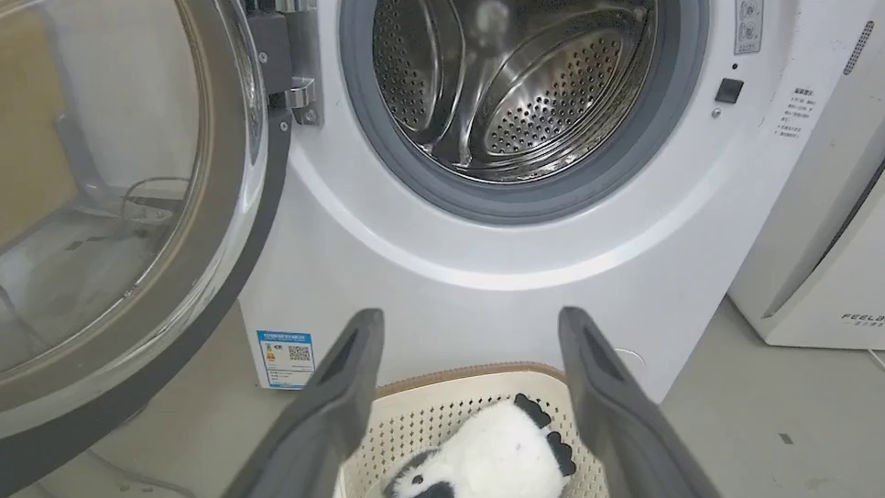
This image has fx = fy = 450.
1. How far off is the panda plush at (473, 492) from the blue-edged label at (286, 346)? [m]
roughly 0.312 m
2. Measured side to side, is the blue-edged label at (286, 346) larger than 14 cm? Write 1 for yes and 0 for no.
0
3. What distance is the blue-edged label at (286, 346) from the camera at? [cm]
roughly 59.5 cm
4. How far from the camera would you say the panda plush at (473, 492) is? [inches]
roughly 18.7 in
